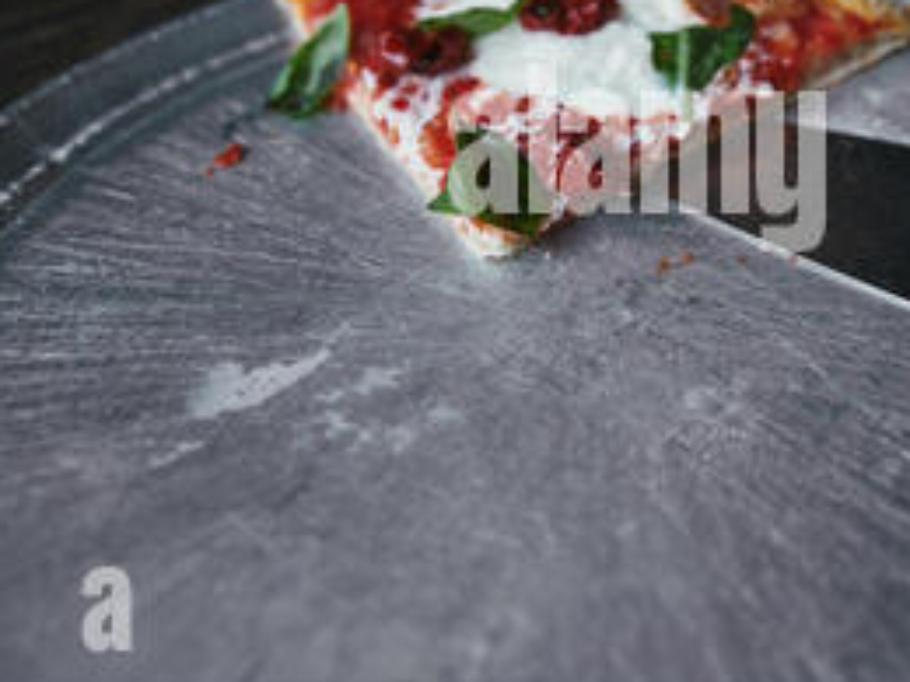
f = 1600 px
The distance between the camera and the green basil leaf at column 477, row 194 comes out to 13.7 inches.
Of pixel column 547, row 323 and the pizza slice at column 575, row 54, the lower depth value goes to pixel column 547, row 323.
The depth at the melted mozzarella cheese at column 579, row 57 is 15.2 inches.
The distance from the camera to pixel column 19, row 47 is 16.3 inches.
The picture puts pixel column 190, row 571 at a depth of 11.4 inches.
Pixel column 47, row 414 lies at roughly 12.3 inches from the camera.
